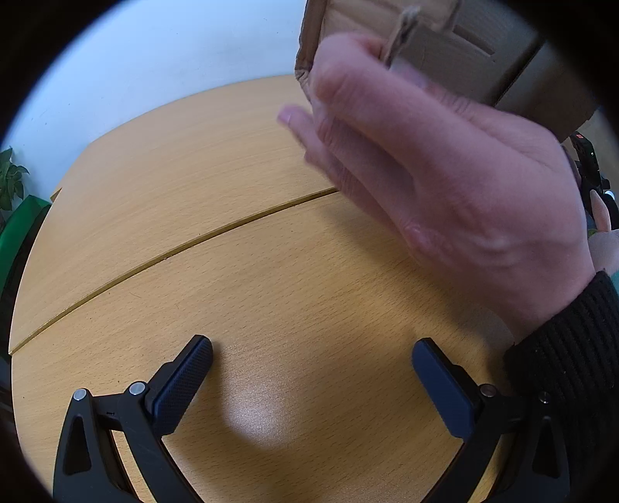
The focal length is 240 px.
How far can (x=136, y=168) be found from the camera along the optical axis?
0.778 ft

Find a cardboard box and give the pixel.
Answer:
(457,43)

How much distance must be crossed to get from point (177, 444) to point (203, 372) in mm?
46

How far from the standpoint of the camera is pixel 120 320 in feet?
0.384

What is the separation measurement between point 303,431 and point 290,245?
111 mm

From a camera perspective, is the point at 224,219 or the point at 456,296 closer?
the point at 456,296

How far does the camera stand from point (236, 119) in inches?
12.40

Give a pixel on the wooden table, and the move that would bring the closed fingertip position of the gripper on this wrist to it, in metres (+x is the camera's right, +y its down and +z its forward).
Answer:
[232, 232], offset (-0.055, -0.060, 0.030)

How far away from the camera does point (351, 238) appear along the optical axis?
15.8 cm

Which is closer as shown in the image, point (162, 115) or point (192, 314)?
point (192, 314)

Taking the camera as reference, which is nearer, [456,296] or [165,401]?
[165,401]

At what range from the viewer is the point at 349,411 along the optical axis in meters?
0.096

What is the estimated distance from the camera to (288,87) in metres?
0.484

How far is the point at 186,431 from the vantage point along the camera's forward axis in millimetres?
85

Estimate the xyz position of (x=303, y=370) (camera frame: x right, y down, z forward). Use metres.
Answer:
(-0.004, 0.050, 0.108)

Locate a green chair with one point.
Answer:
(19, 228)

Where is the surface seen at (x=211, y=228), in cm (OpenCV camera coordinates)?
(-7.3, -2.9, 16.3)

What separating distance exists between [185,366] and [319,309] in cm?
7.5

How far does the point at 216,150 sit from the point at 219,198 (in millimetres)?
106

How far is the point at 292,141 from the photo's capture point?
250 mm
